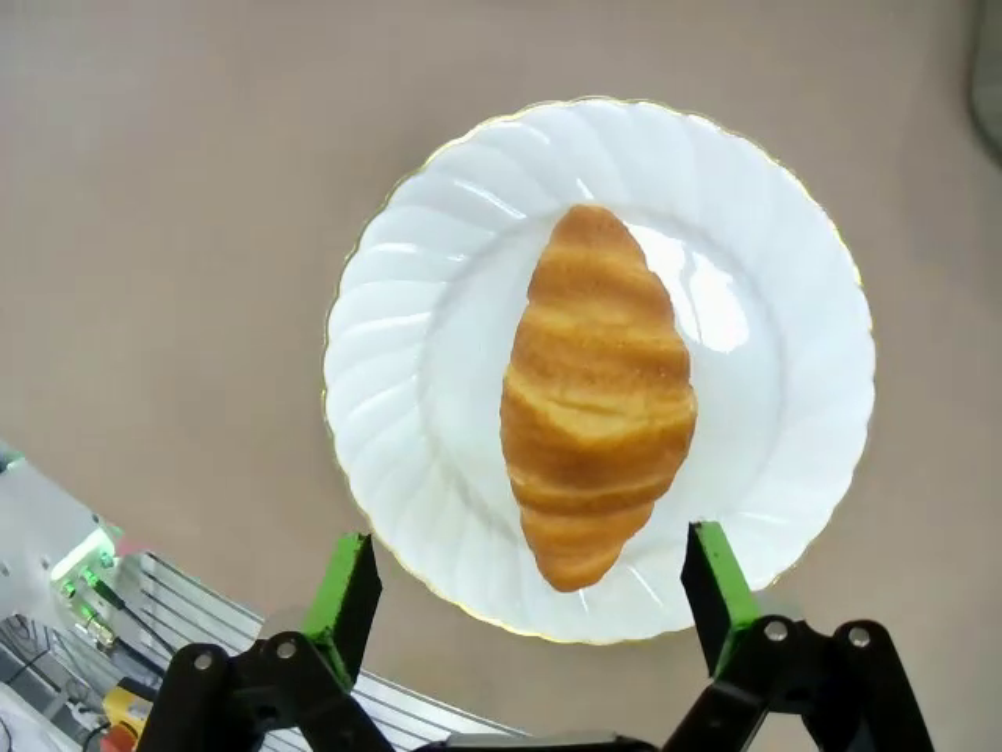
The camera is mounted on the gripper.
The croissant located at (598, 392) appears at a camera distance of 17.7 cm.
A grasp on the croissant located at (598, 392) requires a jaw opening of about 6.8 cm.
